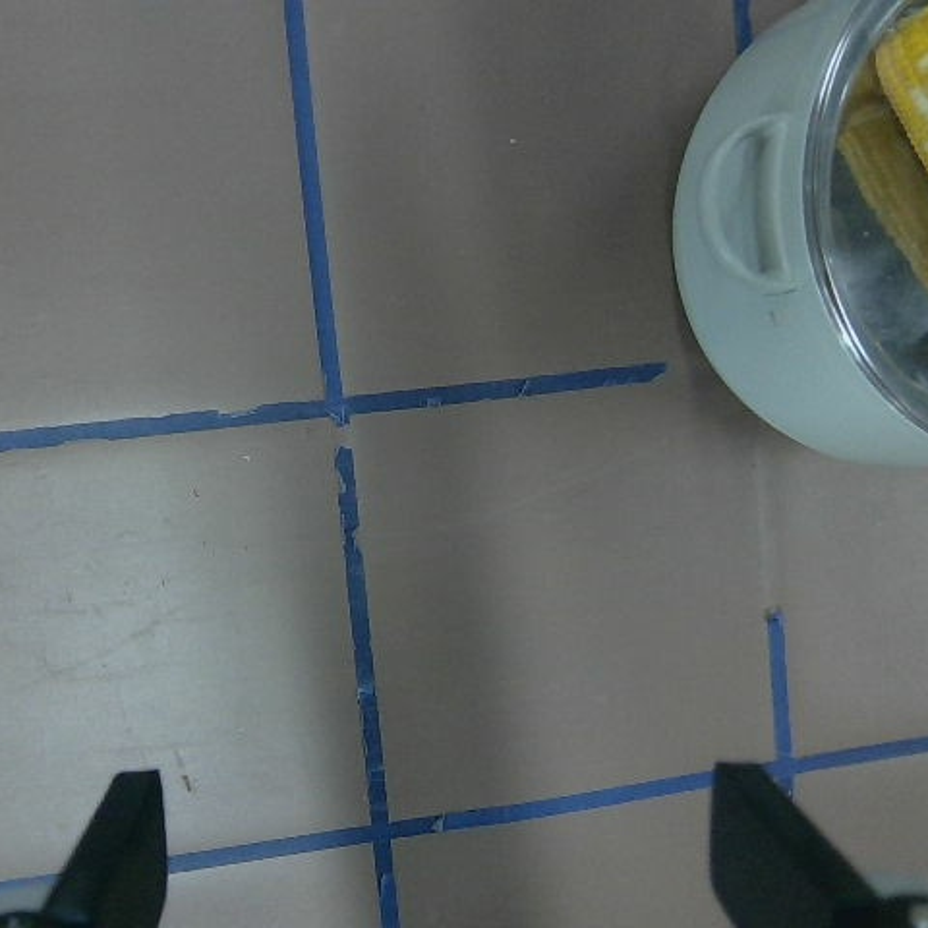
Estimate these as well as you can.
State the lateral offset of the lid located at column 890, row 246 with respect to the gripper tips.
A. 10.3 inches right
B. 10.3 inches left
A
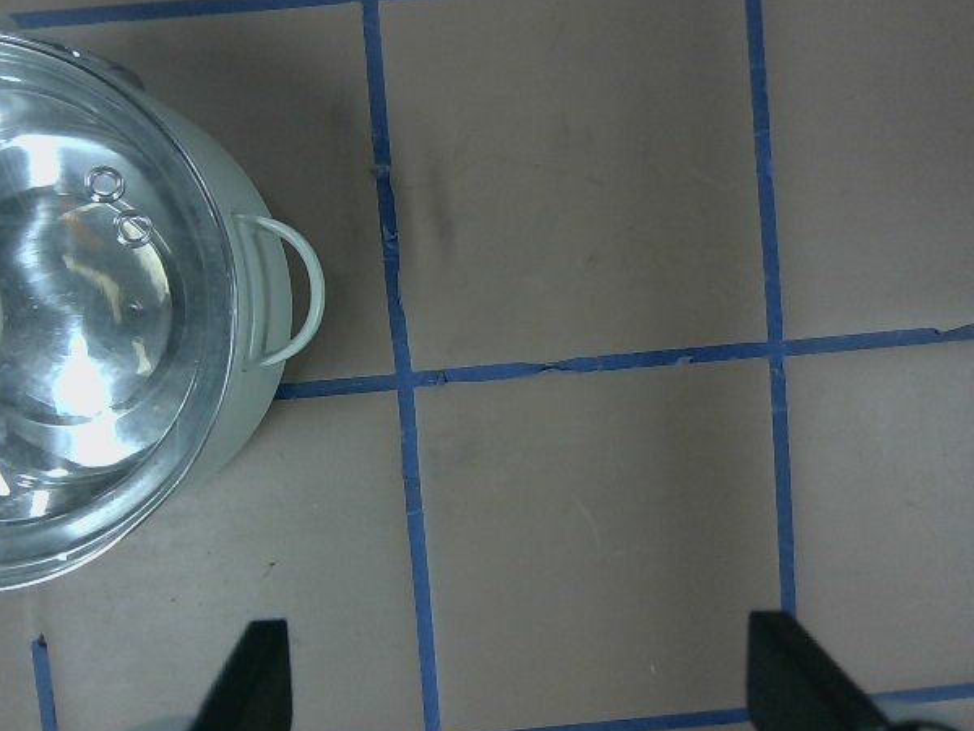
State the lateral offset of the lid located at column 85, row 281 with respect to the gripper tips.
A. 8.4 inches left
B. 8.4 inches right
A
